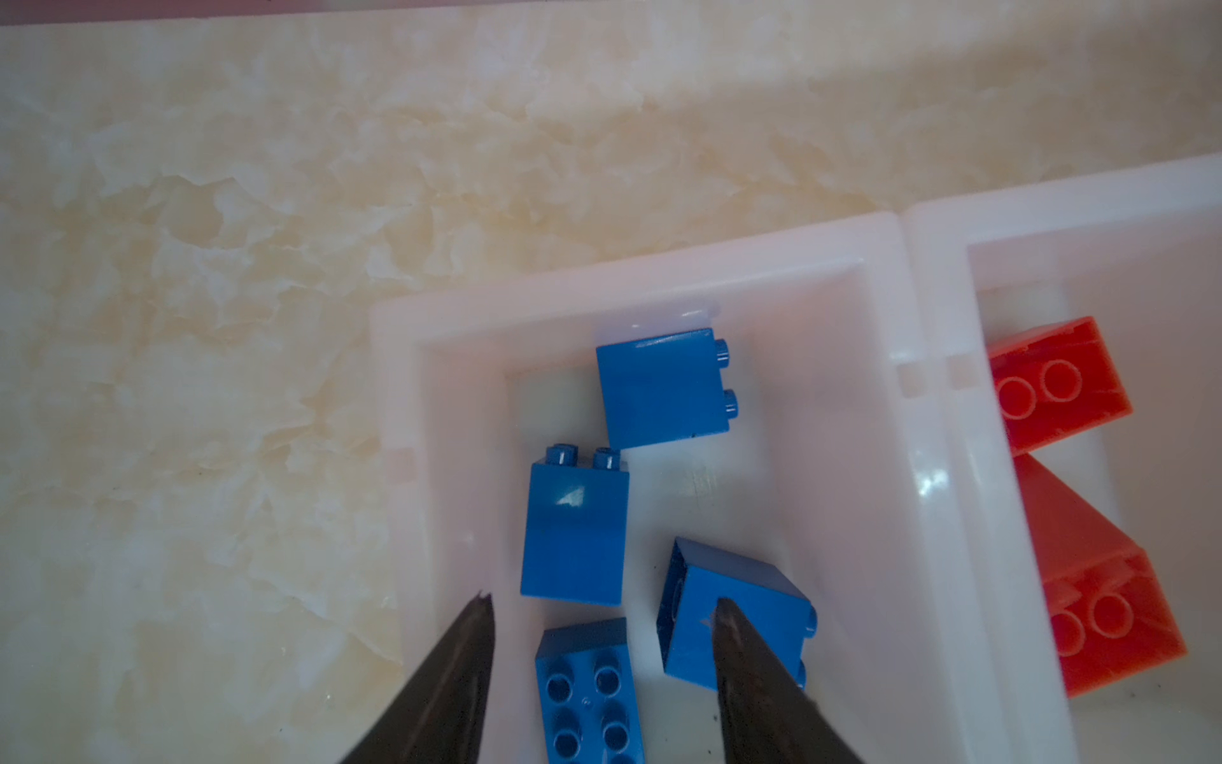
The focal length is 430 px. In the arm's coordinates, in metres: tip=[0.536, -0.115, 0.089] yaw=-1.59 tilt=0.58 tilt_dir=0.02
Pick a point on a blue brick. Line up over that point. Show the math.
Blue brick: at (579, 497)
Spot straight below the gripper: (607, 563)
Offset right in the picture: about -0.008 m
Offset up in the picture: about 0.019 m
Picture right, in the arm's axes = (cos(yaw), sin(yaw)) = (cos(-1.59), sin(-1.59)) = (-0.019, -1.000)
Picture up, in the arm's axes = (-sin(yaw), cos(yaw)) = (1.000, -0.019)
Move = offset right * picture right + offset up * picture up = -0.008 * (-0.019, -1.000) + 0.019 * (1.000, -0.019) = (0.019, 0.008) m
Target = tip + move = (0.536, -0.115) + (0.019, 0.008) = (0.555, -0.107) m
Distance to move = sqrt(0.019^2 + 0.008^2) = 0.021 m
Already lined up (within 0.02 m)? 0.021 >= 0.02, so no
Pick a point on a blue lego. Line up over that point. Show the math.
Blue lego: at (659, 375)
Spot straight below the gripper: (607, 563)
Offset right in the picture: about 0.017 m
Offset up in the picture: about 0.054 m
Picture right, in the arm's axes = (cos(yaw), sin(yaw)) = (cos(-1.59), sin(-1.59)) = (-0.019, -1.000)
Picture up, in the arm's axes = (-sin(yaw), cos(yaw)) = (1.000, -0.019)
Move = offset right * picture right + offset up * picture up = 0.017 * (-0.019, -1.000) + 0.054 * (1.000, -0.019) = (0.054, -0.018) m
Target = tip + move = (0.536, -0.115) + (0.054, -0.018) = (0.590, -0.133) m
Distance to move = sqrt(0.054^2 + (-0.018)^2) = 0.057 m
Already lined up (within 0.02 m)? 0.057 >= 0.02, so no
